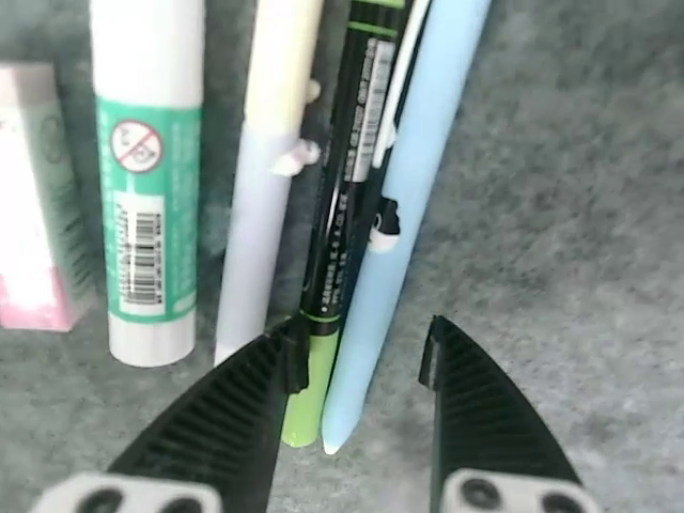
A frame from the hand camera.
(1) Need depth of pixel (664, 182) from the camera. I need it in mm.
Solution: approximately 116 millimetres
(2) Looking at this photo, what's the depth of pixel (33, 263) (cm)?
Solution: approximately 11 centimetres
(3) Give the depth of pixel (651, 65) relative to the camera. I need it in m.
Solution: approximately 0.11 metres
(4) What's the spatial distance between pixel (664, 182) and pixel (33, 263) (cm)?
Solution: approximately 15 centimetres
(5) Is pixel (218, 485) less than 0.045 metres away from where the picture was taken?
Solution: no
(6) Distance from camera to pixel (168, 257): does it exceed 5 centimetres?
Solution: yes
